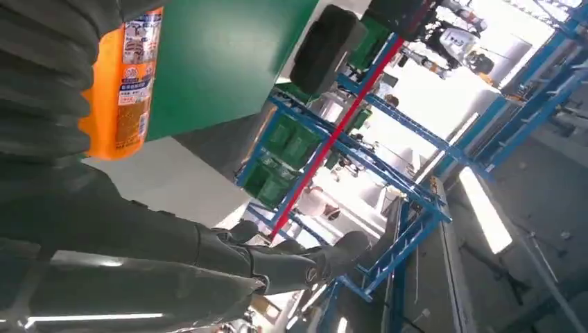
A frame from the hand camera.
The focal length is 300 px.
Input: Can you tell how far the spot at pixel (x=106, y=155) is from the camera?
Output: About 35.3 centimetres from the camera.
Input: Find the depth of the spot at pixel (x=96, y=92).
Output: Estimated at 30.4 centimetres.
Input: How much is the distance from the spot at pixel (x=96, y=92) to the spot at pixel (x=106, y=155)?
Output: Estimated: 8.2 centimetres.
